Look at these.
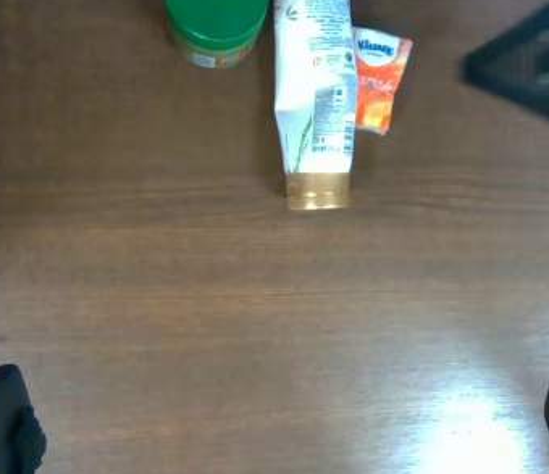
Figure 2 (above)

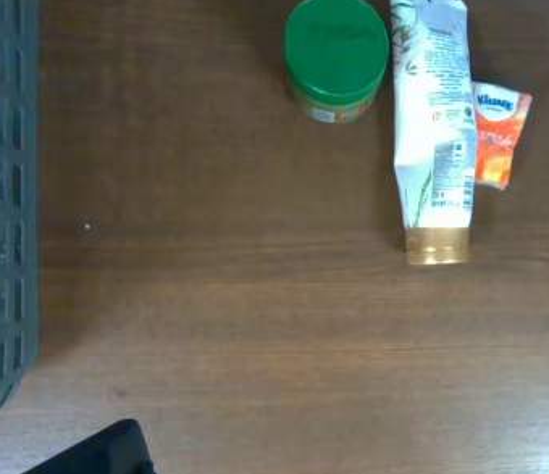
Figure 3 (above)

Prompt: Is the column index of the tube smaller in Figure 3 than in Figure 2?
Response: no

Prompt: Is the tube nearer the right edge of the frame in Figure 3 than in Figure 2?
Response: yes

